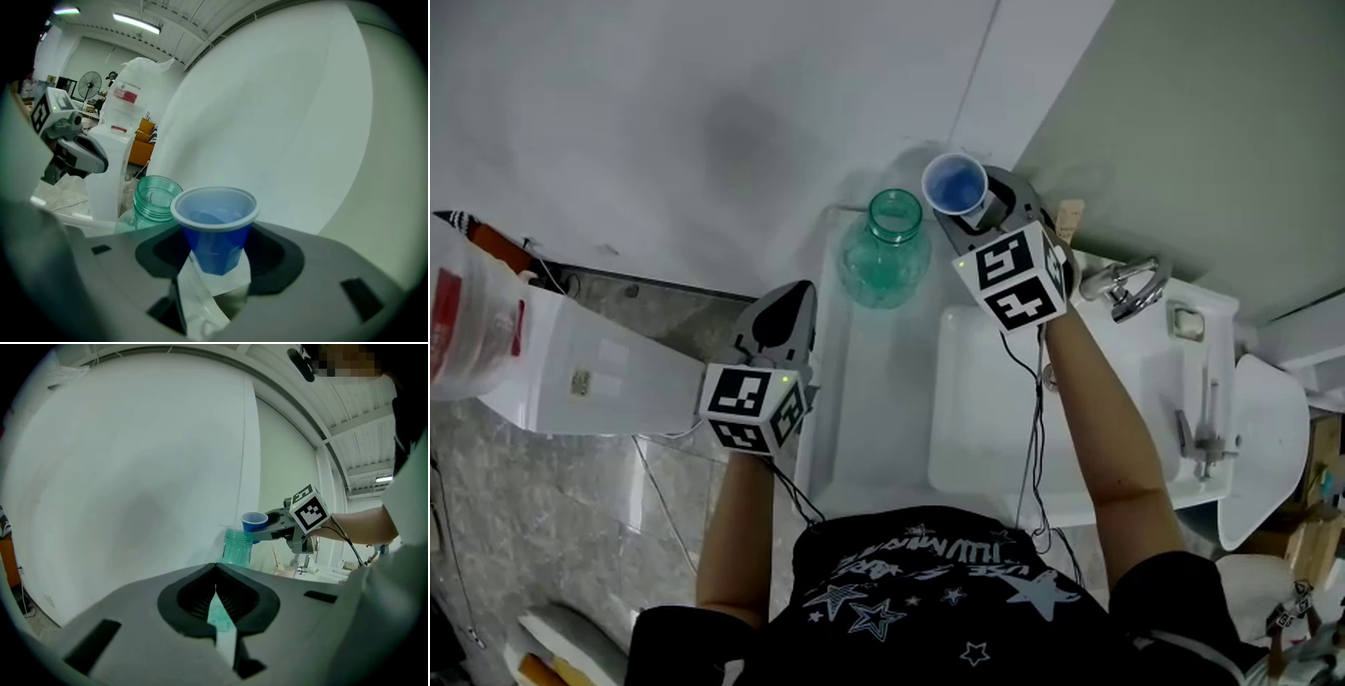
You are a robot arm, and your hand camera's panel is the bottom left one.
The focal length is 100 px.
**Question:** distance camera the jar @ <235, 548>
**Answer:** 0.194 m

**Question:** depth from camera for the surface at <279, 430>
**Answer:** 0.745 m

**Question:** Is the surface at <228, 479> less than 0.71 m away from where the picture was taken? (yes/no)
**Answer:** yes

